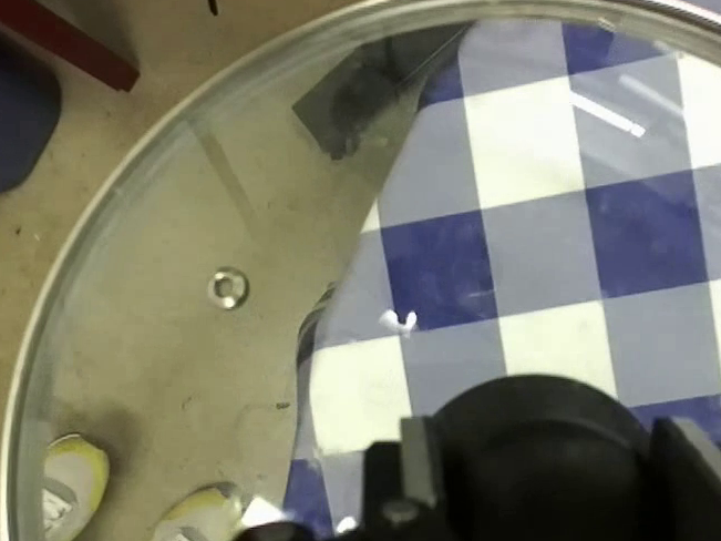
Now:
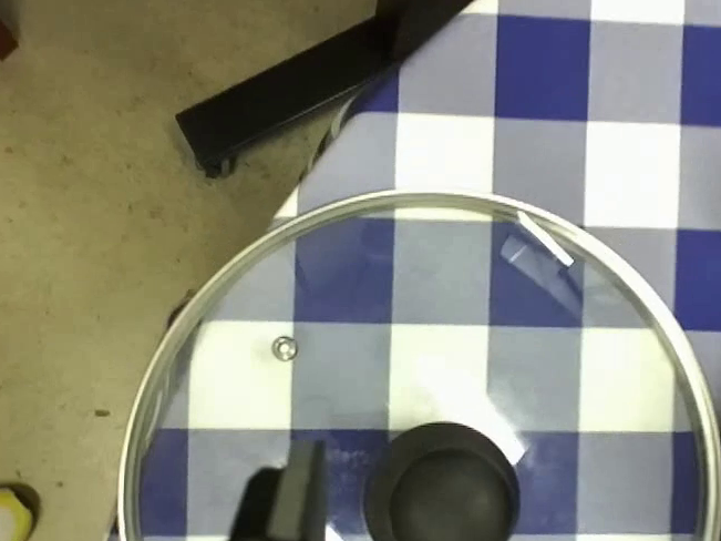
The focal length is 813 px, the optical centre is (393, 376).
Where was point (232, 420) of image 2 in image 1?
[360, 441]
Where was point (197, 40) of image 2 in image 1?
[297, 24]
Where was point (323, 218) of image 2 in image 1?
[409, 225]
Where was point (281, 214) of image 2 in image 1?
[368, 228]
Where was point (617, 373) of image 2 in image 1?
out of view
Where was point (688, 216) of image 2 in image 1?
out of view
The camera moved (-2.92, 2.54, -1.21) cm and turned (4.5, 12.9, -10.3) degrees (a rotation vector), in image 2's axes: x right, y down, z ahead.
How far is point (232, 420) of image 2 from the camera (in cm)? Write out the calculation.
Same point in image 1: (360, 441)
Lens distortion: small
With the camera's turn undone = (360, 441) rotated by (-4.5, -12.9, 10.3) degrees = (154, 485)
Shift in x = 154 - 232 = -78 px
Pixels from centre = 154 - 393 = -239 px
Depth = (focal length * move right - pixels from centre * move ahead) / shift = (813 * (-2.92) - (-239) * (-1.21)) / (-78) = (-2373.96 - 289.19) / (-78) = -2663.15 / (-78) = 34.1 cm
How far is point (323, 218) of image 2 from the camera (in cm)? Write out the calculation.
Same point in image 1: (409, 225)
Lens distortion: small
With the camera's turn undone = (409, 225) rotated by (-4.5, -12.9, 10.3) degrees = (247, 277)
Shift in x = 247 - 323 = -76 px
Pixels from centre = 247 - 393 = -146 px
Depth = (focal length * move right - pixels from centre * move ahead) / shift = (813 * (-2.92) - (-146) * (-1.21)) / (-76) = (-2373.96 - 176.66) / (-76) = -2550.62 / (-76) = 33.6 cm
